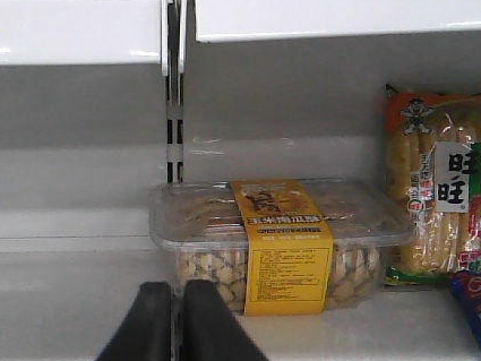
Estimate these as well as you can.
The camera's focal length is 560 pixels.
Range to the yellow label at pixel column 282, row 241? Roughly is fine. 484 millimeters.
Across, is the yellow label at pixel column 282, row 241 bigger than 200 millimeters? No.
